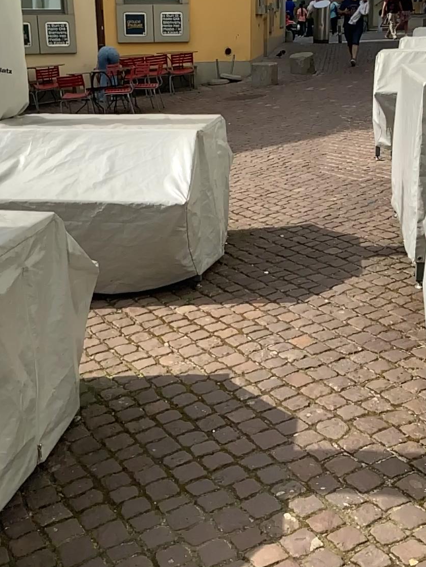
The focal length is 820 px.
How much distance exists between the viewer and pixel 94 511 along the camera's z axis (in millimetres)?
2589

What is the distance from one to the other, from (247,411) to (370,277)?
1.54 metres

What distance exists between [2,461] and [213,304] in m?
1.96

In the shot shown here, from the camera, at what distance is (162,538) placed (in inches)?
95.7

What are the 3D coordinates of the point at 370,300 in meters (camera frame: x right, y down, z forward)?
(0.78, 0.08, 4.07)

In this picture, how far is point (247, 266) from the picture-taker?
4.75 meters

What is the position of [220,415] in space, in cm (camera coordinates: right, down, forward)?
(3, 50, 312)

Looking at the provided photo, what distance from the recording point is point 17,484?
263 cm

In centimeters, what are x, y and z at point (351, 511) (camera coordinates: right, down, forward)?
(41, 67, 244)

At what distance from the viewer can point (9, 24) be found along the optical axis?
4.53 metres

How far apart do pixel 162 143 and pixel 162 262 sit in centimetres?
63

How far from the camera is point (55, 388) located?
114 inches

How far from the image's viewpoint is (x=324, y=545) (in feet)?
7.56

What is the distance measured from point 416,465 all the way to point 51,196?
2.48 m

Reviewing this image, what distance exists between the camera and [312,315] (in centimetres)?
397

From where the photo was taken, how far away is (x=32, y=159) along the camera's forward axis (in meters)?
4.44
